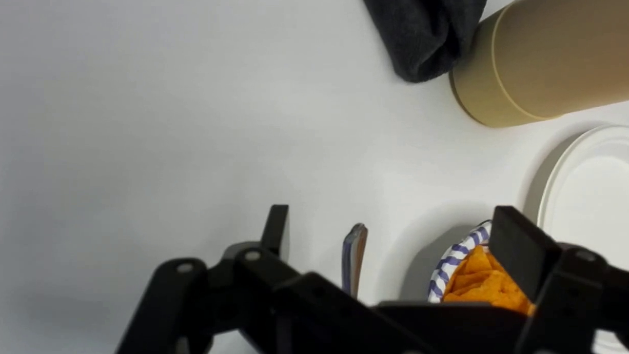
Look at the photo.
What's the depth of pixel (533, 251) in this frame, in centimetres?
Somewhere near 12.9 cm.
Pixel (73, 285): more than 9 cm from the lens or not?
yes
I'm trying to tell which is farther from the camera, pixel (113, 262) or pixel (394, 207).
Pixel (394, 207) sits farther back.
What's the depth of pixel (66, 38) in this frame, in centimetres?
Roughly 22.2 cm from the viewpoint.
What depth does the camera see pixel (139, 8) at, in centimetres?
Estimated at 23.6 cm.
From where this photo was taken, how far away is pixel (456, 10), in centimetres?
I'd estimate 27.0 cm.
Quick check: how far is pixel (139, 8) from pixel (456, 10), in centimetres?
Looks like 21.5 cm.
